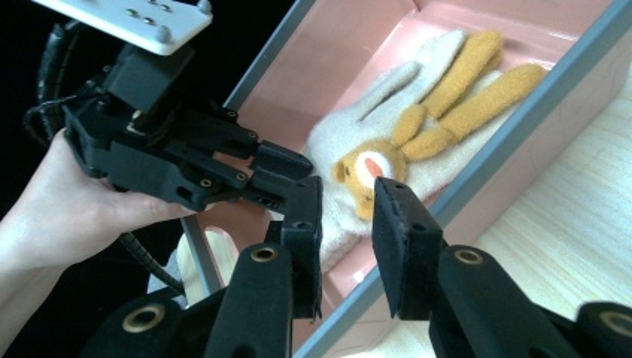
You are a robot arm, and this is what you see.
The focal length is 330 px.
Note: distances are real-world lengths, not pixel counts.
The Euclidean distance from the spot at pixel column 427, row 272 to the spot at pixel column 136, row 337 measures 59 mm.
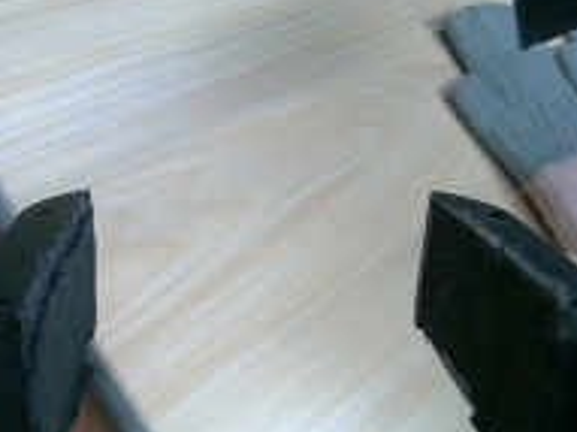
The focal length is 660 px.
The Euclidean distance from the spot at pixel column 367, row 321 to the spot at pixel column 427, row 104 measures 135 mm.
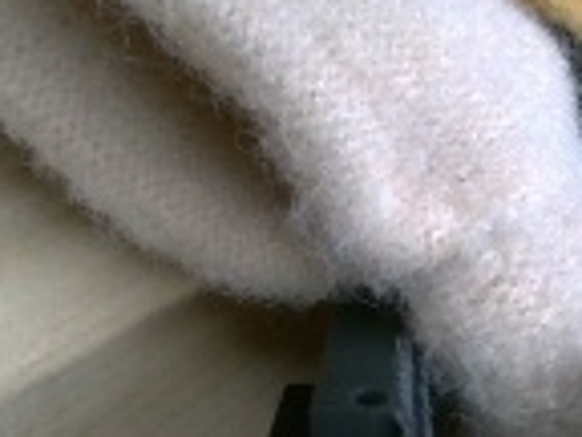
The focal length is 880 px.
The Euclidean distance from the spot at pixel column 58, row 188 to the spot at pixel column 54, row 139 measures 6 mm.
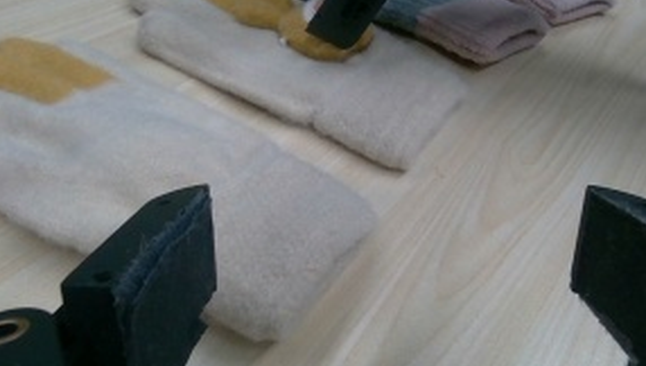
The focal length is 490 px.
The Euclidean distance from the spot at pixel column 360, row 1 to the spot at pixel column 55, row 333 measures 192 mm.
